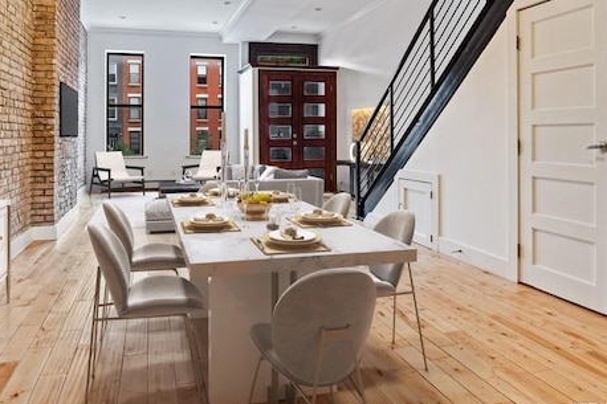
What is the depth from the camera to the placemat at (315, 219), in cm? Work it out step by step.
Edge pixels: (287, 219), (346, 219)
Real size across the view ≈ 32.1 cm
Size in pixels = 346 - 287 = 59 px
Focal length ≈ 450 px
Distance from the camera = focal length · real size / size in pixels = 450 · 32.1 / 59 = 244.8 cm
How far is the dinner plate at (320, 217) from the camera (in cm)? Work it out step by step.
Edge pixels: (297, 219), (344, 219)
Real size across the view ≈ 26.4 cm
Size in pixels = 344 - 297 = 47 px
Distance from the camera = focal length · real size / size in pixels = 450 · 26.4 / 47 = 252.8 cm
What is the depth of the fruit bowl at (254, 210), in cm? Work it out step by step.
Edge pixels: (237, 207), (271, 207)
Real size across the view ≈ 19.0 cm
Size in pixels = 271 - 237 = 34 px
Distance from the camera = focal length · real size / size in pixels = 450 · 19.0 / 34 = 251.5 cm
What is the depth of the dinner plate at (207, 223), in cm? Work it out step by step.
Edge pixels: (189, 222), (230, 222)
Real size across the view ≈ 21.2 cm
Size in pixels = 230 - 189 = 41 px
Distance from the camera = focal length · real size / size in pixels = 450 · 21.2 / 41 = 232.7 cm
